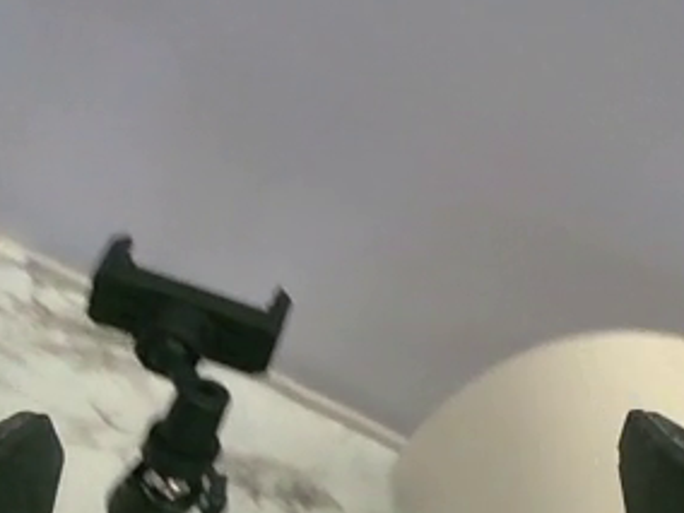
Please identify which of pixel column 15, row 51 and pixel column 646, row 13 is nearest the camera.
pixel column 646, row 13
Looking at this photo, what's the depth of pixel column 569, row 3, in mm?
496
depth of pixel column 610, row 162
I need it in mm.
551
How far into the scene is pixel column 624, row 205, counting from the camera, in mm?
568
Next: pixel column 15, row 155 or pixel column 682, row 456, which is closer to the camera?
pixel column 682, row 456
What's the length of the vector from pixel column 15, row 51 to pixel column 646, row 13, in mm?
360
Measure pixel column 15, row 155 to pixel column 610, row 162, straight line. I need it in mm.
374
